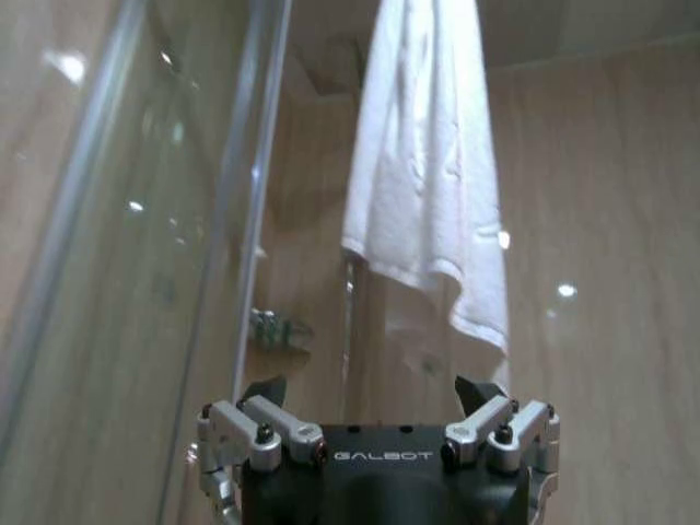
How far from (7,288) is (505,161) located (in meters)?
1.518

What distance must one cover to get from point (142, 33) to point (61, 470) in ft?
2.496

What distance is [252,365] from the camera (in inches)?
58.48

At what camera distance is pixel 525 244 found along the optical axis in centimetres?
131.3

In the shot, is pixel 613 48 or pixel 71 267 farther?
pixel 613 48

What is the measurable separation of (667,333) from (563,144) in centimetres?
60.4

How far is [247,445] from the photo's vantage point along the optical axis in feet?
0.426

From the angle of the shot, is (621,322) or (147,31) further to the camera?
(621,322)

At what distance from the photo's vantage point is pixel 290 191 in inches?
67.40

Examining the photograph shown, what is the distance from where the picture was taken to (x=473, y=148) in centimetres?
61.6

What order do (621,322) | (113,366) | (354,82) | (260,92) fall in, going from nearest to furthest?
1. (113,366)
2. (260,92)
3. (621,322)
4. (354,82)

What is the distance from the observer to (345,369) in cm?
139.3

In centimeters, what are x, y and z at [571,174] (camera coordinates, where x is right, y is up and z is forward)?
(82.3, 26.0, 134.2)

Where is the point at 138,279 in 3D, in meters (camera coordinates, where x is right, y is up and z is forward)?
(-0.395, -0.018, 0.648)

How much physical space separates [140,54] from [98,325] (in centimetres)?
53.5

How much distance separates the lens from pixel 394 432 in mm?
135

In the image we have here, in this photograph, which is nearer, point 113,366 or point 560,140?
point 113,366

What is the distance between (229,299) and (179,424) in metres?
0.162

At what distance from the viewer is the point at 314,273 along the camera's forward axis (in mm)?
1556

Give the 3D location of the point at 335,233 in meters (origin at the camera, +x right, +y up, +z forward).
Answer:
(-0.083, 0.109, 1.575)

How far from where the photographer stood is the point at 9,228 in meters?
0.665

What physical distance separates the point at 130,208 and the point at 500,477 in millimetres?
799

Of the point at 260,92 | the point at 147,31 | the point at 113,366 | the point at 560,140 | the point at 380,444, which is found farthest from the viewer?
the point at 560,140
